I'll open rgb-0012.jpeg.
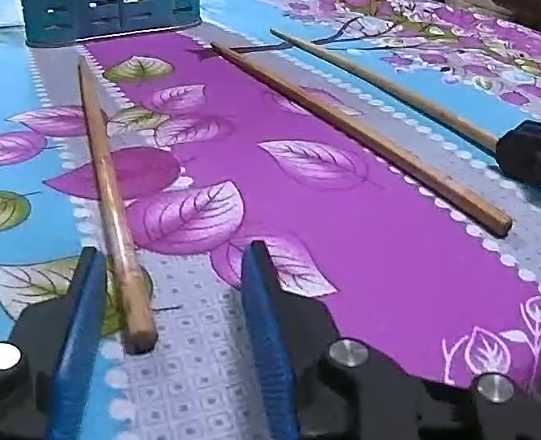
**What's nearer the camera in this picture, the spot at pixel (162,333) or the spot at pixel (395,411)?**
The spot at pixel (395,411)

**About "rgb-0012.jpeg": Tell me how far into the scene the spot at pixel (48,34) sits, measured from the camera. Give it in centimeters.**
32.7 cm

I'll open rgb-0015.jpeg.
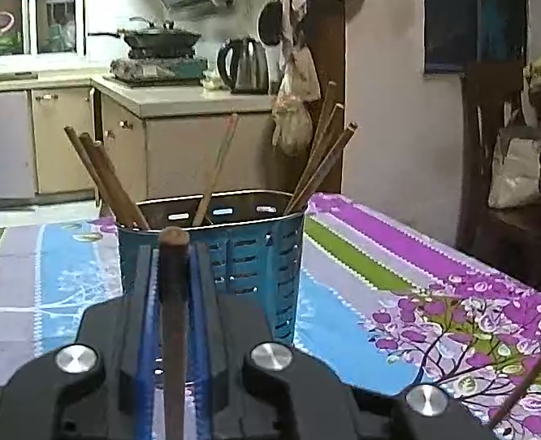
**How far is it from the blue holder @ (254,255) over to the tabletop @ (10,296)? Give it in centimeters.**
30.3 cm

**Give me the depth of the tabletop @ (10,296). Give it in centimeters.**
49.8 cm

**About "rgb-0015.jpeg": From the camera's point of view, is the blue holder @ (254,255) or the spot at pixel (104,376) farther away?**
The blue holder @ (254,255)

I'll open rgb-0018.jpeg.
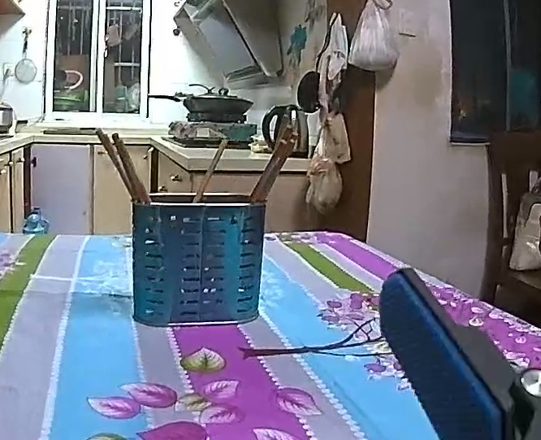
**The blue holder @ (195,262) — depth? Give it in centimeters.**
54.0 cm

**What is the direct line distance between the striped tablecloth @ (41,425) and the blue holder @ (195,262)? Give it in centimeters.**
25.5 cm

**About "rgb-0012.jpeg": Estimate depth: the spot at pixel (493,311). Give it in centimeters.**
12.6 cm

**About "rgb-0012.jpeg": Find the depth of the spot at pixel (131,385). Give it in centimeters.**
10.4 cm

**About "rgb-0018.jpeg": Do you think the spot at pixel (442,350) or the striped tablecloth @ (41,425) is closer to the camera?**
The spot at pixel (442,350)

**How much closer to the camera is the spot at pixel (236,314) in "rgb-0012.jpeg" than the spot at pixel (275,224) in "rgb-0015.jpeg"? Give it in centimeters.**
25.6 cm

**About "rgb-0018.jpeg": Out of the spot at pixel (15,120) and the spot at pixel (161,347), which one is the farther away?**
The spot at pixel (15,120)

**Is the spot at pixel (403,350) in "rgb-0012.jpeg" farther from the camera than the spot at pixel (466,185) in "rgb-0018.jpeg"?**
No

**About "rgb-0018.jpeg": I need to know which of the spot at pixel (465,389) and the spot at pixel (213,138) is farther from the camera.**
The spot at pixel (213,138)

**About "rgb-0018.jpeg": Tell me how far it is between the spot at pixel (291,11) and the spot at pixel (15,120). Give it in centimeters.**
215.9 cm

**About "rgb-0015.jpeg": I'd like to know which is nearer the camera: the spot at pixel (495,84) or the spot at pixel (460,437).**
The spot at pixel (460,437)

